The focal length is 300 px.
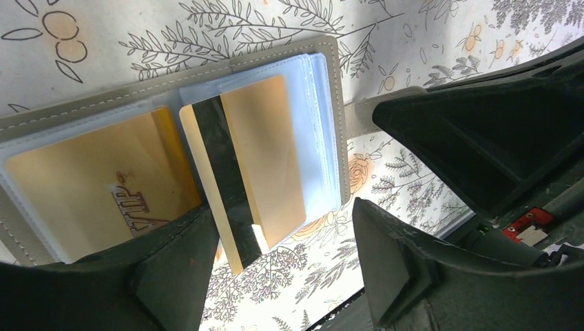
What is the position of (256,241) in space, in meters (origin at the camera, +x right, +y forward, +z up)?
(-0.019, 0.150, -0.037)

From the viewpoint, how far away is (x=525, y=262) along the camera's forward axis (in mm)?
277

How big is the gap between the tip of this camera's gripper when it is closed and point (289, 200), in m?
0.01

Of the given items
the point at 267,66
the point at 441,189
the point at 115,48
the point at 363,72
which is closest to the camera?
the point at 115,48

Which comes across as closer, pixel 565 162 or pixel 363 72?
pixel 565 162

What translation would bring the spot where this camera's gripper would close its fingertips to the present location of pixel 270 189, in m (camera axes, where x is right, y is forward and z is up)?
(-0.009, -0.001, 0.008)

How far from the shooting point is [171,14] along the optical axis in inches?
4.57

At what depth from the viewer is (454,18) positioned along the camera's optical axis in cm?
20.6

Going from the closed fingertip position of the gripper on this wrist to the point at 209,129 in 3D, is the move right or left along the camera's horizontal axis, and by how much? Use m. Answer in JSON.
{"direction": "left", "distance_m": 0.032}

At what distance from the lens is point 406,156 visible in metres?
0.23

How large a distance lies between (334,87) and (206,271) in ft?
0.38

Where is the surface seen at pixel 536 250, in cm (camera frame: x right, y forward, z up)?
(23.2, 28.0, -7.8)

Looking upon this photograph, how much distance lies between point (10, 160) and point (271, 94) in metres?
0.10

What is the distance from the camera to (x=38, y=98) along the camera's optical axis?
10.3cm

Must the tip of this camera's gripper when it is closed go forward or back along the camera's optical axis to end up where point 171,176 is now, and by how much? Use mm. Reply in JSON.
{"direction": "back", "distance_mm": 25}

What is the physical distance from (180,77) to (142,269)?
84 millimetres

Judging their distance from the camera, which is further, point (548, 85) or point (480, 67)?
point (480, 67)

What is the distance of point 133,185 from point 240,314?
118mm

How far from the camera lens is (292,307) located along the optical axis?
0.21 m

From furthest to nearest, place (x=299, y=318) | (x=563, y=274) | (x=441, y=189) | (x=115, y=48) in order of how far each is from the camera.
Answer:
(x=441, y=189) → (x=299, y=318) → (x=115, y=48) → (x=563, y=274)

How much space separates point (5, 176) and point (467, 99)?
18.4 cm

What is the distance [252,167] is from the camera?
13.8 centimetres

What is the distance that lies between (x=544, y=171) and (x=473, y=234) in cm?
22.5

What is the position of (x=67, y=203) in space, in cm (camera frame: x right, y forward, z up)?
(-8.2, 10.6, -1.2)

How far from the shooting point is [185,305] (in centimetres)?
9.8

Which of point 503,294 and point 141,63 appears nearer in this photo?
point 503,294

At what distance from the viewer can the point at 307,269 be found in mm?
210
